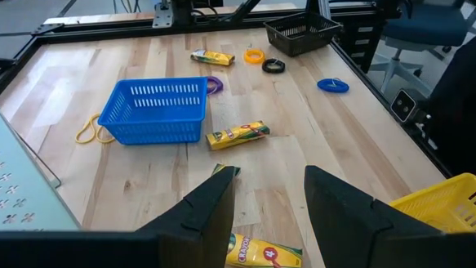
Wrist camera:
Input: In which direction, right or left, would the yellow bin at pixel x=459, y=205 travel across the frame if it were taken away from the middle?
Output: right
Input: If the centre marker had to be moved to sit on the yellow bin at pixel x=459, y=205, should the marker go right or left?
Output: right
